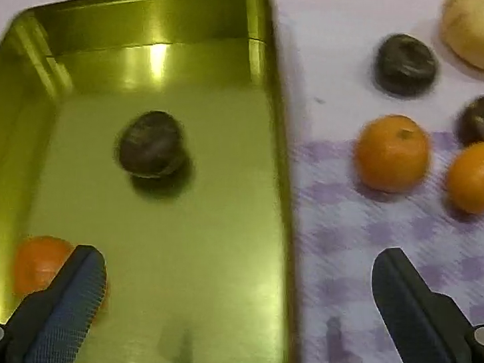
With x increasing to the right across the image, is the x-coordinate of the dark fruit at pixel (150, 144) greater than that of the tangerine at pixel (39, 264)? yes
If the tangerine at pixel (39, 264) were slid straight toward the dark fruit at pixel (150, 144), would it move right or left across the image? right
